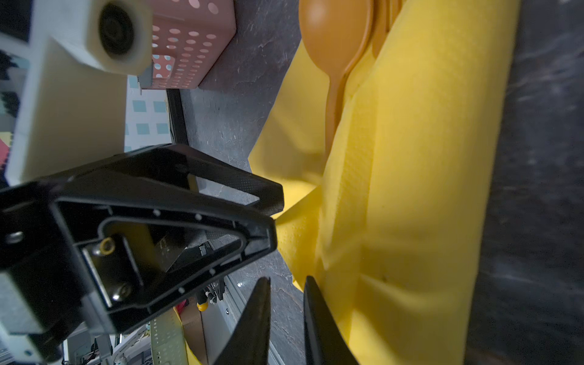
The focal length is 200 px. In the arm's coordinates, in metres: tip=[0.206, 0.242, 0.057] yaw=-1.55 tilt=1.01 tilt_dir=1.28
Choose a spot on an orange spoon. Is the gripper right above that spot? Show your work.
Orange spoon: at (335, 22)
Spot straight below the gripper: (349, 257)
Error right in the image ≈ -0.004 m
Error up in the image ≈ 0.113 m
Image right, in the arm's axes = (cos(yaw), sin(yaw)) = (cos(-1.55), sin(-1.55)) = (0.021, -1.000)
Image up, in the arm's axes = (-sin(yaw), cos(yaw)) = (1.000, 0.021)
Move = error right × image right + error up × image up = -0.004 × (0.021, -1.000) + 0.113 × (1.000, 0.021) = (0.113, 0.006) m
New position = tip + move = (0.206, 0.242) + (0.113, 0.006) = (0.319, 0.248) m
Length of the move = √(0.113² + 0.006²) = 0.113 m
Lined up (within 0.02 m)? 0.113 ≥ 0.02, so no
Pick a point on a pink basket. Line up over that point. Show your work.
Pink basket: at (193, 27)
Spot straight below the gripper: (349, 257)
Error right in the image ≈ -0.140 m
Error up in the image ≈ 0.150 m
Image right, in the arm's axes = (cos(yaw), sin(yaw)) = (cos(-1.55), sin(-1.55)) = (0.021, -1.000)
Image up, in the arm's axes = (-sin(yaw), cos(yaw)) = (1.000, 0.021)
Move = error right × image right + error up × image up = -0.140 × (0.021, -1.000) + 0.150 × (1.000, 0.021) = (0.147, 0.143) m
New position = tip + move = (0.206, 0.242) + (0.147, 0.143) = (0.353, 0.385) m
Length of the move = √(0.147² + 0.143²) = 0.205 m
Lined up already (within 0.02 m)? 0.205 ≥ 0.02, so no
